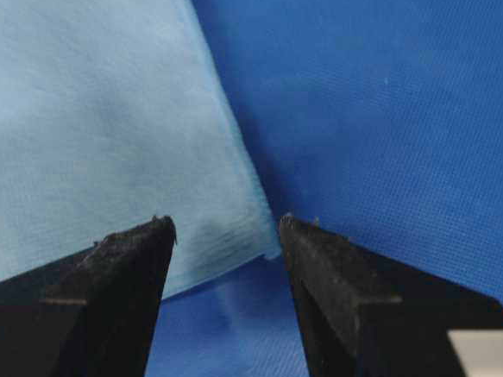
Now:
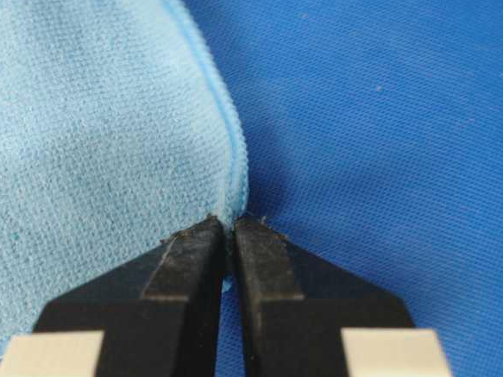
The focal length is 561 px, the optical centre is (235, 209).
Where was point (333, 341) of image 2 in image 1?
on the gripper
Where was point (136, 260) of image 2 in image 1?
on the gripper
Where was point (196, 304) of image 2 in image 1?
on the gripper
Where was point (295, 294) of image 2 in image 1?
on the gripper
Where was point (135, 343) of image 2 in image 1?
on the gripper
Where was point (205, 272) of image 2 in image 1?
on the gripper
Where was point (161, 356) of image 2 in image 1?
on the gripper
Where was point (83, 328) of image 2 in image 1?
on the gripper
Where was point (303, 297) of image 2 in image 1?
on the gripper
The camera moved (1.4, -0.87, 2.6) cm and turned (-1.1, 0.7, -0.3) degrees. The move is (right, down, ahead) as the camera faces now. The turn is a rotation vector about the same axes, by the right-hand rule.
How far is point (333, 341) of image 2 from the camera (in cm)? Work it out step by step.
Same point in image 1: it moves with the camera, so can't triangulate
Depth ≈ 7.9 cm
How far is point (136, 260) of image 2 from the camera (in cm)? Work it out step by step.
Same point in image 1: it moves with the camera, so can't triangulate
Depth ≈ 10.9 cm
